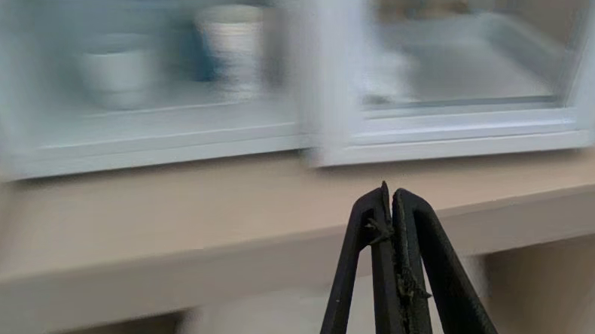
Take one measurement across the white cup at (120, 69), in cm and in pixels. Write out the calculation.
Real size ~ 9.2 cm
Edges: (120, 33), (120, 108)
Apparent size = 108 - 33 = 75 px
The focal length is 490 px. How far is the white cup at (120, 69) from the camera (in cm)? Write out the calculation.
Distance from the camera = focal length * real size / apparent size = 490 * 9.2 / 75 = 60.1 cm
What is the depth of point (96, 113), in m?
0.591
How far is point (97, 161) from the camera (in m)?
0.570
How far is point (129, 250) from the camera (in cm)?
49.8
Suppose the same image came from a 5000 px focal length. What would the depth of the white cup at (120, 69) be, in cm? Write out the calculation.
Distance from the camera = focal length * real size / apparent size = 5000 * 9.2 / 75 = 613.3 cm
